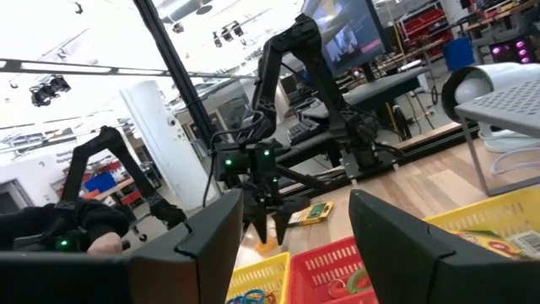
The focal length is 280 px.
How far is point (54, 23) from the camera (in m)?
3.010
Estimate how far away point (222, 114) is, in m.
4.600
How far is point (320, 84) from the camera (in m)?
0.658
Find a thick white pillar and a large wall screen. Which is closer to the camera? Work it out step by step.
Thick white pillar: pixel (156, 134), depth ≈ 388.9 cm
Large wall screen: pixel (342, 34), depth ≈ 114.2 cm
Compare the depths: 114.2 < 388.9
Answer: large wall screen
